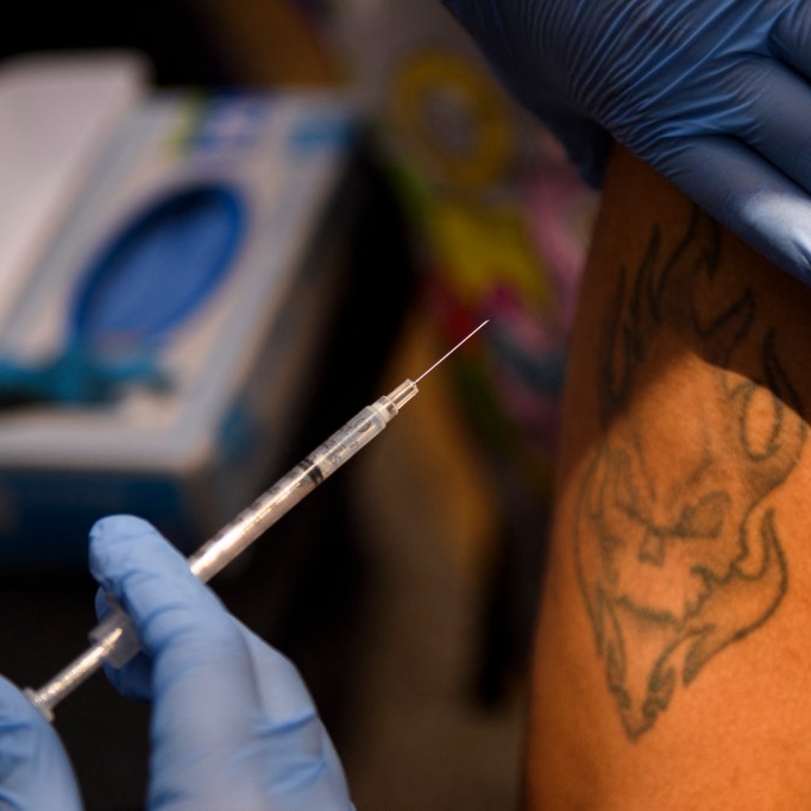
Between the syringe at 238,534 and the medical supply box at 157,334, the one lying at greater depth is the medical supply box.
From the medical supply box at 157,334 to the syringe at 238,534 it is 7.4 inches.
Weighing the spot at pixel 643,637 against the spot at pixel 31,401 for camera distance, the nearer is the spot at pixel 643,637.
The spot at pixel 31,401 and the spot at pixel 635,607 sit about 9.9 inches from each other.
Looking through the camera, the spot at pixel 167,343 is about 21.5 inches away.
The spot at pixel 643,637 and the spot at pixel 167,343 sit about 9.4 inches from each other.
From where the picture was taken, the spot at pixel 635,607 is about 14.5 inches away.
